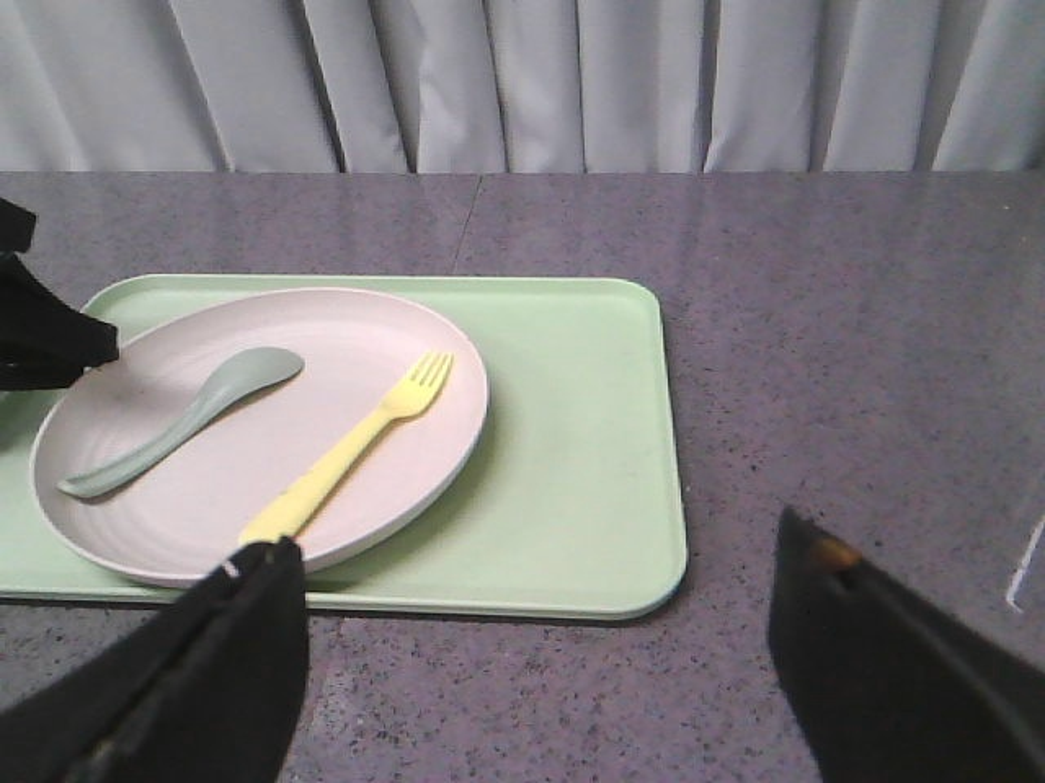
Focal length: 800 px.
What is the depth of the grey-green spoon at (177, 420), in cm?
42.6
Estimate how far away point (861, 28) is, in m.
0.624
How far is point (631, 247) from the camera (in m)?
0.606
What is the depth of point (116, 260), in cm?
62.1
